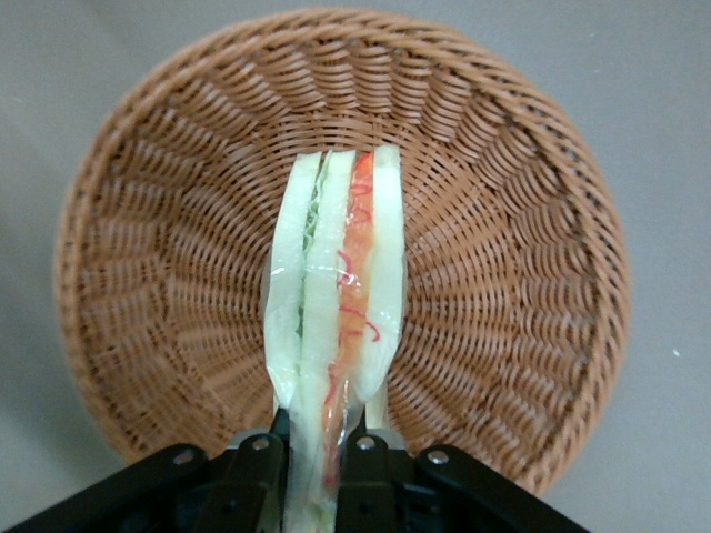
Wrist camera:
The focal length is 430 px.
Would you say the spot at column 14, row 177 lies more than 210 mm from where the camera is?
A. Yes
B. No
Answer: A
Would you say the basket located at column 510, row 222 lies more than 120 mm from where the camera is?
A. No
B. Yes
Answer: B
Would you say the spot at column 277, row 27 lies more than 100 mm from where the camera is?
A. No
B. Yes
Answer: B
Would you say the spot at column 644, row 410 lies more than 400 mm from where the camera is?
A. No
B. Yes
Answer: A
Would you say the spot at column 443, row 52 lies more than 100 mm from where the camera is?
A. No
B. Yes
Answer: B
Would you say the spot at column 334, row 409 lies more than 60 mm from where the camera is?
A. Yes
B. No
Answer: A
